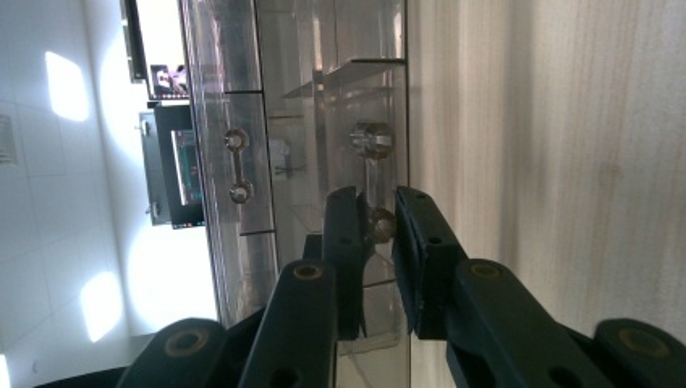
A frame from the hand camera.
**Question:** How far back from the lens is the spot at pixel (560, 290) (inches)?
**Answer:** 4 in

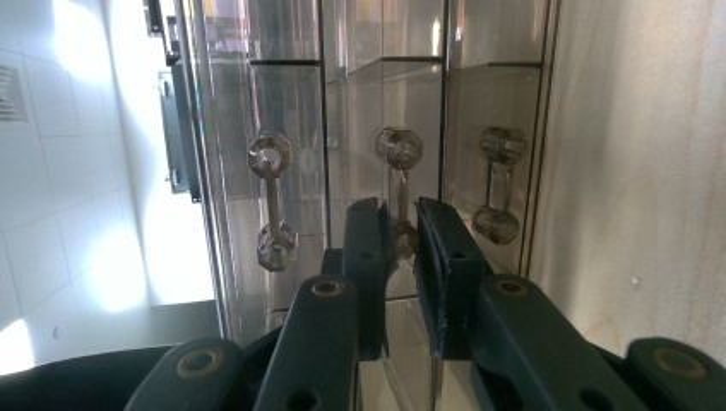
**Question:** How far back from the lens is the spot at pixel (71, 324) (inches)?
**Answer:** 112 in

